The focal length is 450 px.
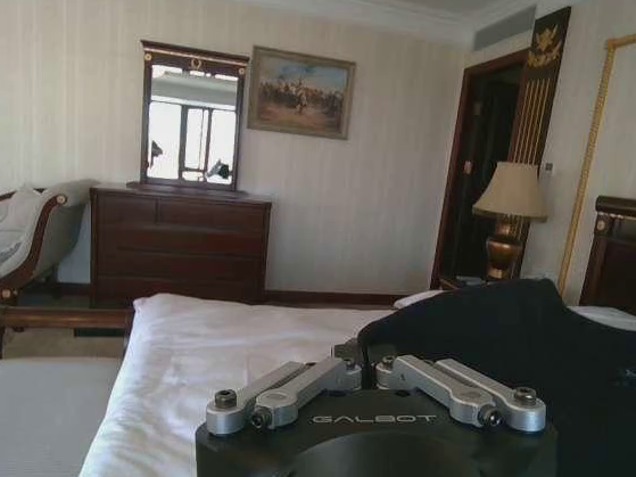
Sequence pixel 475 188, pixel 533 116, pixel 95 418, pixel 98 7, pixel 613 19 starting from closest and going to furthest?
pixel 95 418
pixel 613 19
pixel 533 116
pixel 98 7
pixel 475 188

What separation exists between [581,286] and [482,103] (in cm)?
184.1

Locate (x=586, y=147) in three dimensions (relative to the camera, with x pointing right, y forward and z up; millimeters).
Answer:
(1461, 2377, 496)

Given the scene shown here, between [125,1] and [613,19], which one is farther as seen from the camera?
[125,1]

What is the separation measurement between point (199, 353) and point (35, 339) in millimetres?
1956

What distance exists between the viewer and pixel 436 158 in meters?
3.823

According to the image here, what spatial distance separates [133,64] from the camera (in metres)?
3.214

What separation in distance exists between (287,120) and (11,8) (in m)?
1.904

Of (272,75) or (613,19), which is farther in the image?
(272,75)

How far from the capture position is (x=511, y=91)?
325.8 cm

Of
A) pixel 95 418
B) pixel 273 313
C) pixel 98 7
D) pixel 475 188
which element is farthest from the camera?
pixel 475 188

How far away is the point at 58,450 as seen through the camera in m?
1.096

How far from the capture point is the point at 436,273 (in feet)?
12.851

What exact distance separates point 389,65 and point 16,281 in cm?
299.3

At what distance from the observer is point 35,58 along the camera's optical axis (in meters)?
3.086

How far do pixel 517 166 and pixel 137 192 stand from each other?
7.706 ft

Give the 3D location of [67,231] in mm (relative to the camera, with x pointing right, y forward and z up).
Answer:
(-1616, 2948, 43)

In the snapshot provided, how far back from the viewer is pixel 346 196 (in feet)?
12.215

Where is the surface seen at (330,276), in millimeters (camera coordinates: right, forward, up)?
(109, 3825, -321)

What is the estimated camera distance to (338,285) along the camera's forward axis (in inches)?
151.79

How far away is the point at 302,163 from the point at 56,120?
5.752ft

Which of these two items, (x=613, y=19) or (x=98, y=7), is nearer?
(x=613, y=19)

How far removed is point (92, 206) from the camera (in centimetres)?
290.0
